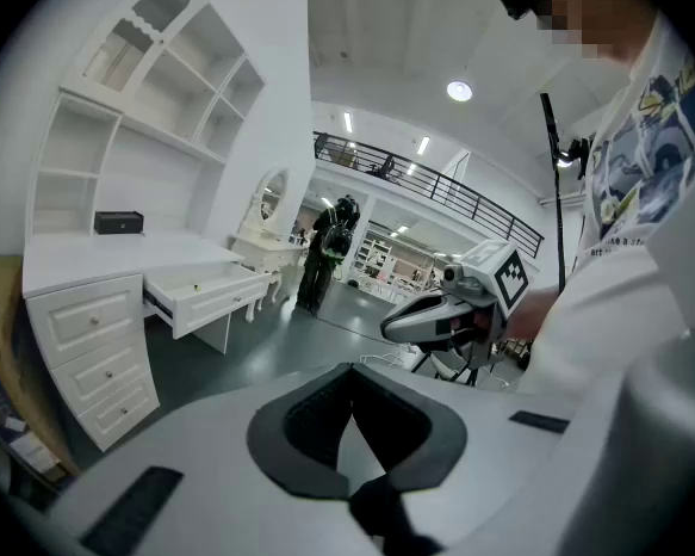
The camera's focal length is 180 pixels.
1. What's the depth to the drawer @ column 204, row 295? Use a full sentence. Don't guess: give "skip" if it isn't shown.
Looking through the camera, the drawer @ column 204, row 295 is about 0.52 meters away.
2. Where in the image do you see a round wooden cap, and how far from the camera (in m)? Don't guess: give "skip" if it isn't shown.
skip
